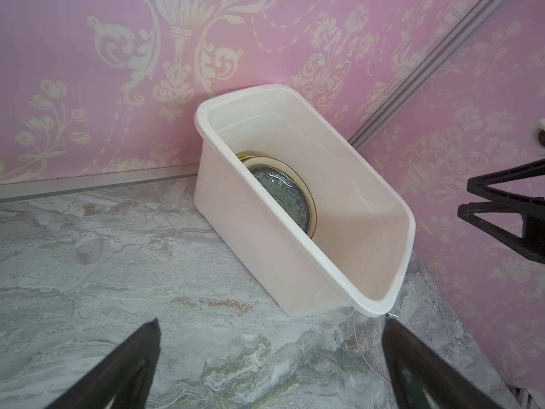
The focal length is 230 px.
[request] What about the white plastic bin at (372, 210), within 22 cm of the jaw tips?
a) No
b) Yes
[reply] a
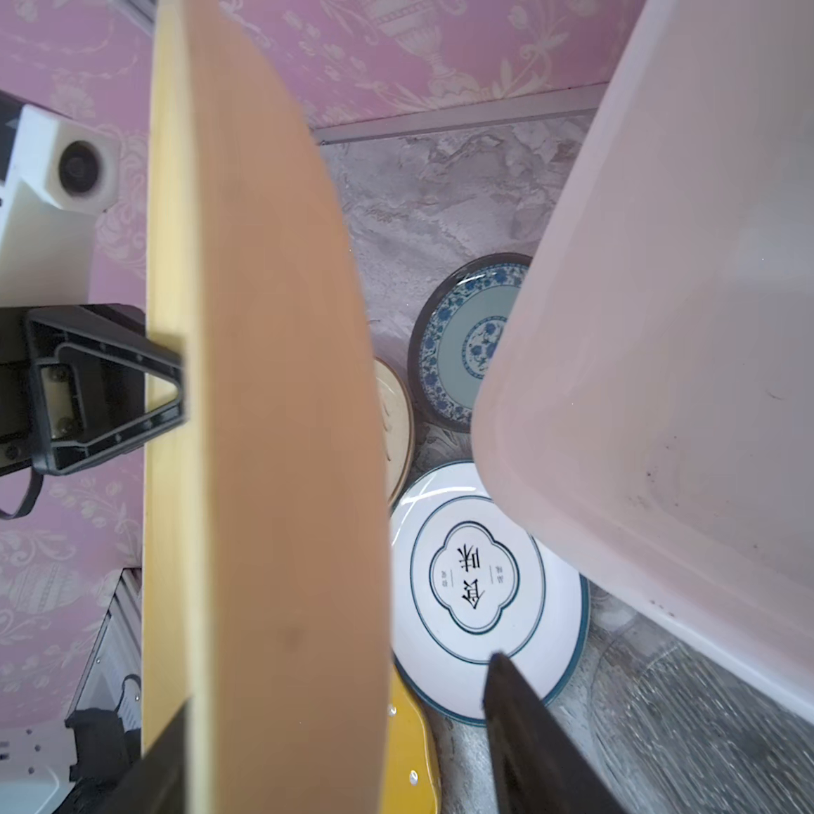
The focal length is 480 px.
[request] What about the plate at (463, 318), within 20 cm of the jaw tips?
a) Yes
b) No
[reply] b
